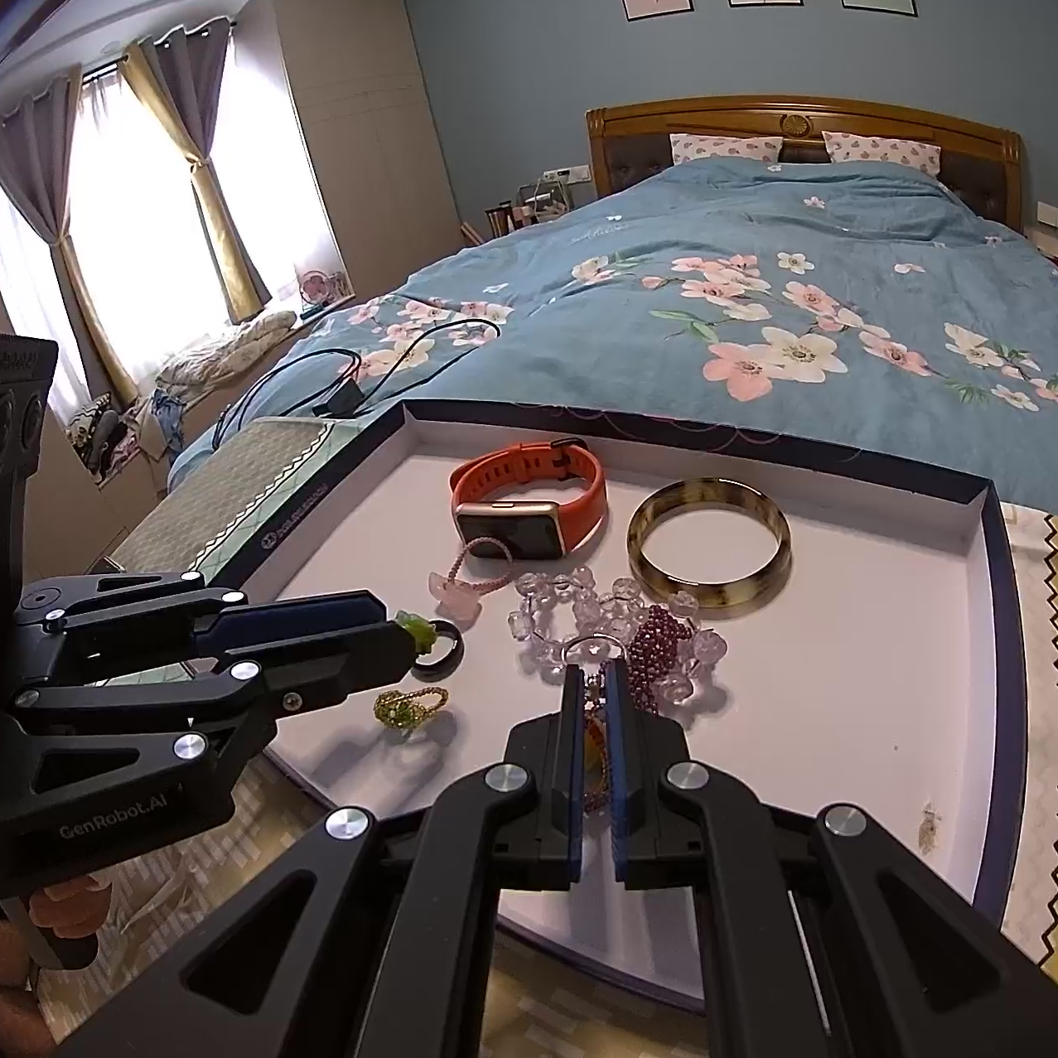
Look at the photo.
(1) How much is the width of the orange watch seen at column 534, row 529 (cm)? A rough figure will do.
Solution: 6 cm
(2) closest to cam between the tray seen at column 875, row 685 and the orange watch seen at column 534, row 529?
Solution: the tray
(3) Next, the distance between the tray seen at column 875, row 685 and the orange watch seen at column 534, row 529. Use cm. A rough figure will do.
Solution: 13 cm
